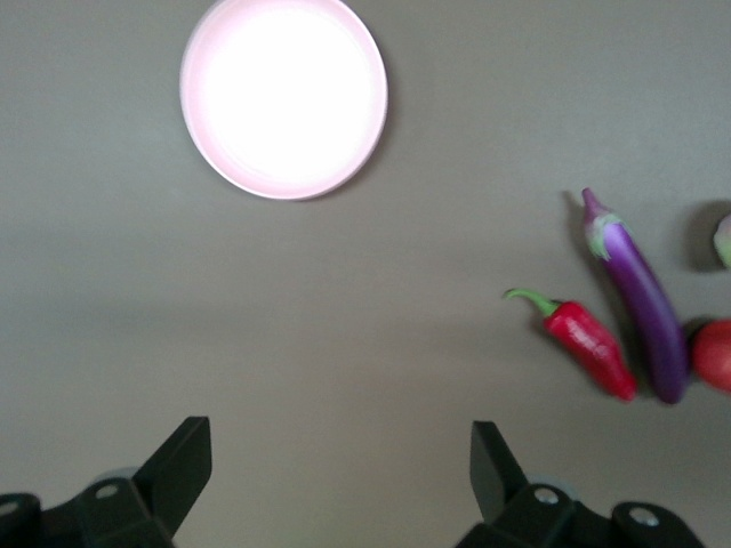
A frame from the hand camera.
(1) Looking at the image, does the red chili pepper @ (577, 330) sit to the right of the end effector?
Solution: yes
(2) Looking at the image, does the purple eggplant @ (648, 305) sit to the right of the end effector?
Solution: yes
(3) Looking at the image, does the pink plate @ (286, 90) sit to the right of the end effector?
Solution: no
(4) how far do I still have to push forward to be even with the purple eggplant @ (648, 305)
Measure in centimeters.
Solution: approximately 27.3 cm
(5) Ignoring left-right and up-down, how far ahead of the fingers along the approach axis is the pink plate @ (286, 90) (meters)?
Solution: approximately 0.293 m
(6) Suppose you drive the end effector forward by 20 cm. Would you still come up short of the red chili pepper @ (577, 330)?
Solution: yes
